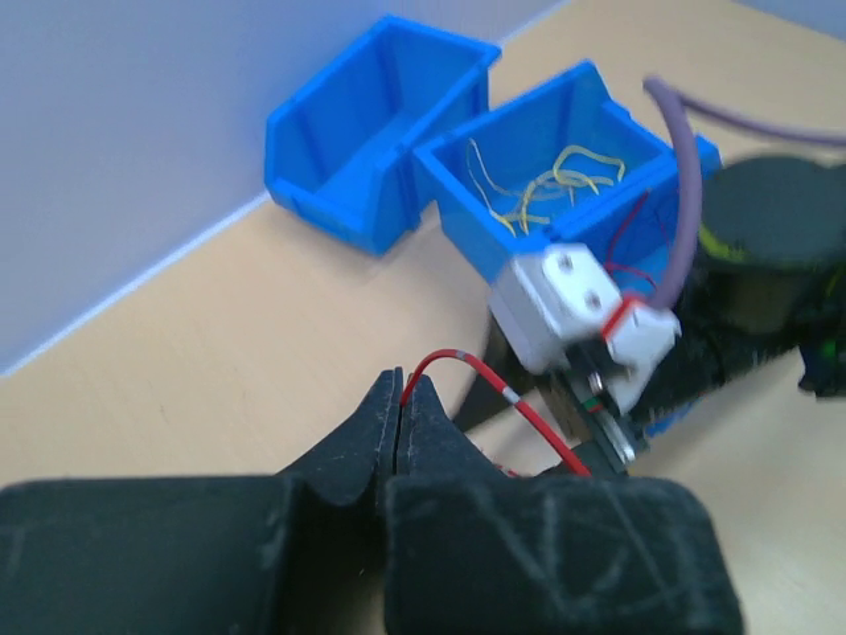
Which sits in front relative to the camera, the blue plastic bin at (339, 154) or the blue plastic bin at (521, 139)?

blue plastic bin at (521, 139)

